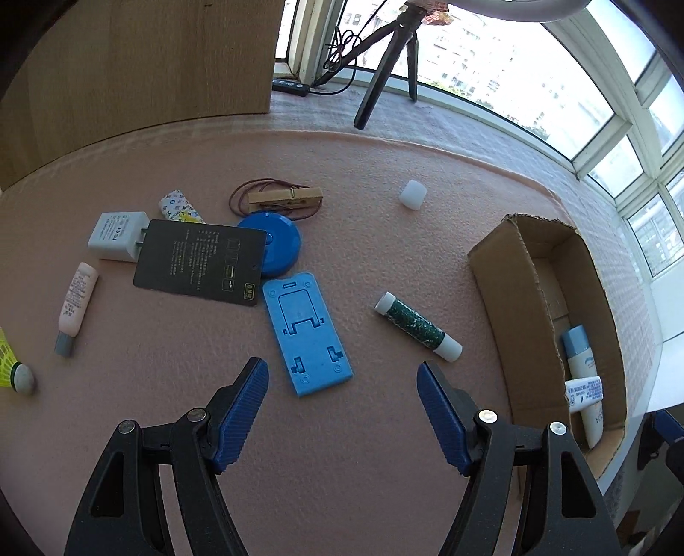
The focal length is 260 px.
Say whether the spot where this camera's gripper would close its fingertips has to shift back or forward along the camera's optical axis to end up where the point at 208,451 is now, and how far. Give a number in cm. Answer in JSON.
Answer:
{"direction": "back", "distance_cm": 7.2}

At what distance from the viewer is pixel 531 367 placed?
0.156 meters

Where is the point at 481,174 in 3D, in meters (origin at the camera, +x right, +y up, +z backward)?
(0.194, 0.165, -0.308)

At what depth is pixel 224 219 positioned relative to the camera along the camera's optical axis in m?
0.185

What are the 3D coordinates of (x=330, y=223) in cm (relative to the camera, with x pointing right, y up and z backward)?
(-1.0, 5.5, -20.6)

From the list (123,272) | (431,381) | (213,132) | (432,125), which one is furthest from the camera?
(432,125)

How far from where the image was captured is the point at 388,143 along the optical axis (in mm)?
273

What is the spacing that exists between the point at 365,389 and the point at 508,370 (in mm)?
126

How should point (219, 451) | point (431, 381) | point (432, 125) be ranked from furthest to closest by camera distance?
point (432, 125) > point (431, 381) > point (219, 451)

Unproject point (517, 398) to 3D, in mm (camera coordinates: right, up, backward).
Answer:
(143, -88, -169)

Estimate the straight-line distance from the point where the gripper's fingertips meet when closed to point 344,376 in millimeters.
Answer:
28

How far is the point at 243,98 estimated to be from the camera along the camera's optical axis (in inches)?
9.12

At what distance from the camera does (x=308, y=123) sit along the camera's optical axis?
0.264 m

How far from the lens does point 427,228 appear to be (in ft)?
0.758

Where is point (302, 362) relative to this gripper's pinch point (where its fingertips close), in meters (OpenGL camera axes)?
(-0.024, -0.007, -0.021)

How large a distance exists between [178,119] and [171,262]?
22.1 centimetres

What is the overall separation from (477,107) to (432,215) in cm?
43.5

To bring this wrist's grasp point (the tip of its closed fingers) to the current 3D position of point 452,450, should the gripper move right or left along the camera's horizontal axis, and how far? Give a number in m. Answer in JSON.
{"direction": "right", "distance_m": 0.035}

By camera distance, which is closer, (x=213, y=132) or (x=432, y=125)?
(x=213, y=132)

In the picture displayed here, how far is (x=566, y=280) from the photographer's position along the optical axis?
242 millimetres

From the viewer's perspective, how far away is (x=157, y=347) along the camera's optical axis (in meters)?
0.137

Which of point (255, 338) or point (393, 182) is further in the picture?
point (393, 182)

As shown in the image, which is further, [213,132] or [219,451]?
[213,132]

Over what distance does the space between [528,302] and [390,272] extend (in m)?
0.110

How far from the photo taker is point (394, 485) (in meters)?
0.137

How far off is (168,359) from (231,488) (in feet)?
0.293

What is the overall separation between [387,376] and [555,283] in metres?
0.259
